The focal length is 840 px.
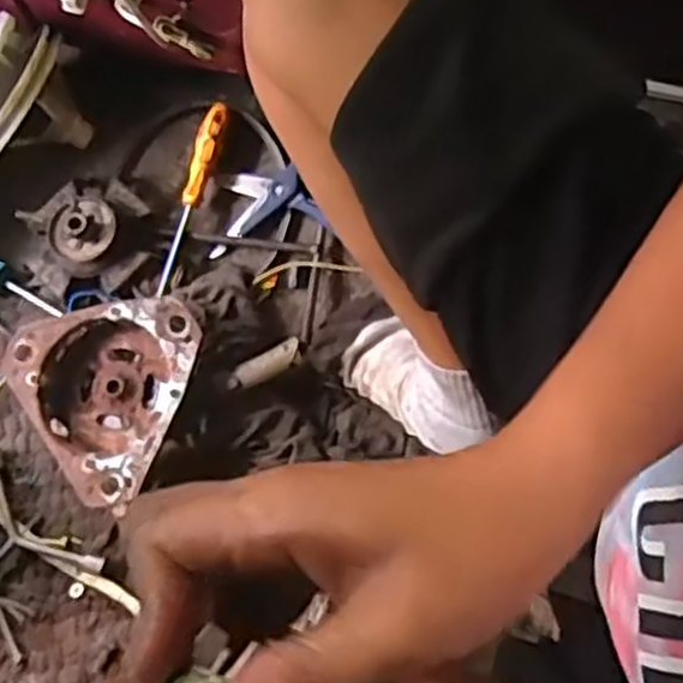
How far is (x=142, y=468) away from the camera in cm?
69.9

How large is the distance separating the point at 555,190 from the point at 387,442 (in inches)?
12.12

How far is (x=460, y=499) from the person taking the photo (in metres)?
0.246

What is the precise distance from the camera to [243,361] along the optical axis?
740 millimetres

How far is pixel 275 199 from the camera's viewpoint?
2.576ft

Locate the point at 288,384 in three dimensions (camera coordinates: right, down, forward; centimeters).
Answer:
(-4.7, 3.6, 76.8)

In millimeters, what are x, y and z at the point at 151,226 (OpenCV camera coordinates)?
(-178, -109, 781)

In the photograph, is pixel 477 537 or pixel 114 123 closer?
pixel 477 537

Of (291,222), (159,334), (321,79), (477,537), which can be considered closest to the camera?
(477,537)

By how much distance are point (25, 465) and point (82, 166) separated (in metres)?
0.285

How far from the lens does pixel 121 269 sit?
0.758 m

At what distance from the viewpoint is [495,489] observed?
0.250m

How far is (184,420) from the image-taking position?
73.1 centimetres

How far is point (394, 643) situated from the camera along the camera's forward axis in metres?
0.227

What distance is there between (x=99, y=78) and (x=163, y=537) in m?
0.676

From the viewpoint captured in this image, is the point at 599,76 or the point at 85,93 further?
the point at 85,93

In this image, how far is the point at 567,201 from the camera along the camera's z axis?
0.519 m

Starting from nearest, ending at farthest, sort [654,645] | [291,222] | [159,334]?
[654,645], [159,334], [291,222]

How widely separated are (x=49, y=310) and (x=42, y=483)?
150 millimetres

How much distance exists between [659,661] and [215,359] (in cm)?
46.8

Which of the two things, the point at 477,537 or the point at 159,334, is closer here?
the point at 477,537

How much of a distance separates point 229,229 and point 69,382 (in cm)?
19.7

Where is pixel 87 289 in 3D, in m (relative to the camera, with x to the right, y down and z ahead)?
(-0.229, -0.048, 0.757)
